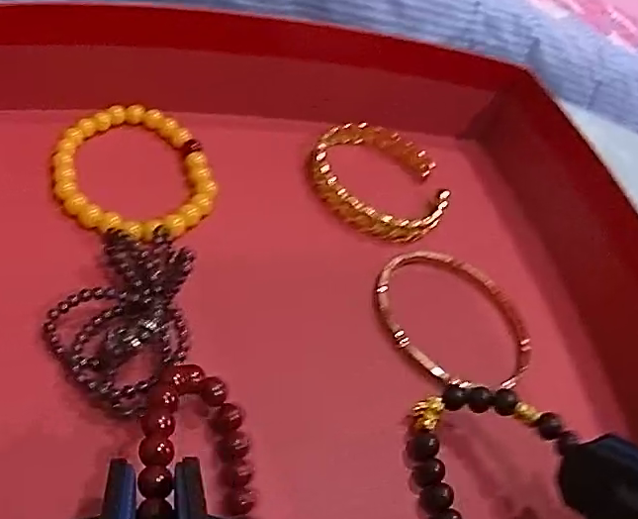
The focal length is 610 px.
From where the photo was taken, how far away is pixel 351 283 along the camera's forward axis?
0.673 ft

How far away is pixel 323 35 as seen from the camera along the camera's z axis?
229mm

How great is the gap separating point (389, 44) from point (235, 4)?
11.9 cm

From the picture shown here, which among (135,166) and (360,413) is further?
(135,166)

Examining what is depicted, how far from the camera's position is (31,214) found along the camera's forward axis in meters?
0.180

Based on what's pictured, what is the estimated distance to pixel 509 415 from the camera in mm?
192

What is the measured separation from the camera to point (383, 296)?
20.3 centimetres

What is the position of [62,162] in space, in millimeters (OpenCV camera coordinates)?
(-85, -34, 192)

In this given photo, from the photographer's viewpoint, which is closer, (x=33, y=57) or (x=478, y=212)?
(x=33, y=57)

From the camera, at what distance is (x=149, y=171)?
209 mm

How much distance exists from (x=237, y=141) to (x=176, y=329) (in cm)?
9.6

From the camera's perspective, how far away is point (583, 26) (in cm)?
42.7

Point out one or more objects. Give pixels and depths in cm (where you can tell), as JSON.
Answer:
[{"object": "tangled dark chain", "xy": [124, 319]}, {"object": "open gold cuff", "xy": [381, 180], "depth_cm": 24.7}, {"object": "dark red bracelet", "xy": [232, 438]}, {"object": "yellow bead bracelet", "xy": [134, 175]}, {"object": "thin copper bangle", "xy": [450, 319]}]

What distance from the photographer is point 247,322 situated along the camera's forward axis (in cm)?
18.1

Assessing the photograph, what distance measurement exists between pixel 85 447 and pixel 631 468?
0.141 m

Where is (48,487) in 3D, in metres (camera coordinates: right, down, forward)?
(-0.063, 0.055, 0.129)

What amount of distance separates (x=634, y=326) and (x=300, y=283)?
0.428ft

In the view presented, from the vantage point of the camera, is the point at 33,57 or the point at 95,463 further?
the point at 33,57
